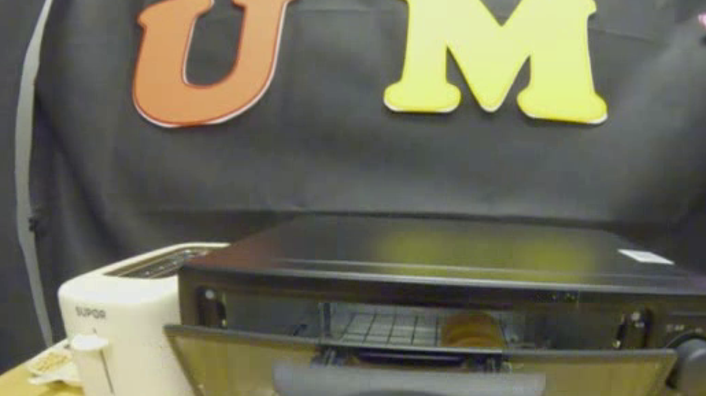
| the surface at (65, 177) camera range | 0.687m |
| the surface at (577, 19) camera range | 0.630m |
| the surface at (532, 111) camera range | 0.606m |
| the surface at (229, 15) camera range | 0.687m |
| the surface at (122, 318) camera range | 0.264m |
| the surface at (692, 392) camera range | 0.161m |
